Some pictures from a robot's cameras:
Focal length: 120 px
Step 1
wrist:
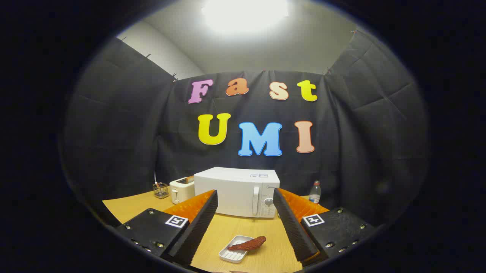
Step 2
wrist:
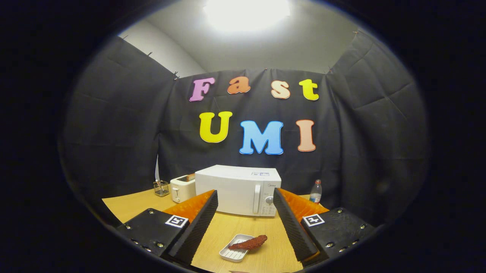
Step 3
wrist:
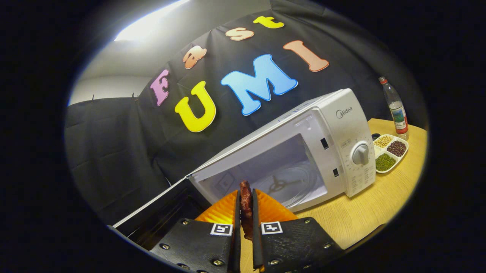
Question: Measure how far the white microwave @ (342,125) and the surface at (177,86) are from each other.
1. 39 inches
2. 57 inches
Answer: 1.

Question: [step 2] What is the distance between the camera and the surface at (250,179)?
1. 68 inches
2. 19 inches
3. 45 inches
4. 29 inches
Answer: 2.

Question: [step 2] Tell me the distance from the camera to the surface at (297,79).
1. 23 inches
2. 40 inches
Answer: 2.

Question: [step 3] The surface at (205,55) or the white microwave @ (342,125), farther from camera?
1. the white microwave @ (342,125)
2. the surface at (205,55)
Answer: 2.

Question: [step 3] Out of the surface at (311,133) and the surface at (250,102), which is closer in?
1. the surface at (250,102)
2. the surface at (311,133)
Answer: 2.

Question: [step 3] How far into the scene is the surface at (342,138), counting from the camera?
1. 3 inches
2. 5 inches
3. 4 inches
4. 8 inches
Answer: 2.

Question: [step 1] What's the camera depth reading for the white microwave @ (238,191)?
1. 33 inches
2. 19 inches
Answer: 2.

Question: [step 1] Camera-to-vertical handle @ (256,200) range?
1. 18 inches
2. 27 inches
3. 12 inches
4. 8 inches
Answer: 1.

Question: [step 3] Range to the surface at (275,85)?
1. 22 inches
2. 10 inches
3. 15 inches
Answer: 1.

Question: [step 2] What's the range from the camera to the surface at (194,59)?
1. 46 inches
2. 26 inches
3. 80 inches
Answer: 3.

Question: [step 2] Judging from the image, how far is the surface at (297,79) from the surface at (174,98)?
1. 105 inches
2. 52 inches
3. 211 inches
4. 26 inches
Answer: 2.

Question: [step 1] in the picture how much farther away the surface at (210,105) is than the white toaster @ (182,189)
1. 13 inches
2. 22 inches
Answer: 2.

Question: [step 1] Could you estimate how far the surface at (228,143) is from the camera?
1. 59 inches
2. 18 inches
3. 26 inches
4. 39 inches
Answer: 4.

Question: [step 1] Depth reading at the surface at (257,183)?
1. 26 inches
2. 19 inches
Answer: 2.

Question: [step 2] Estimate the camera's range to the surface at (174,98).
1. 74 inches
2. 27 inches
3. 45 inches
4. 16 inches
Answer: 3.

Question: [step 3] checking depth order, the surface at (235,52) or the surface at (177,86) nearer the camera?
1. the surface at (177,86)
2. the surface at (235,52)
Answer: 2.

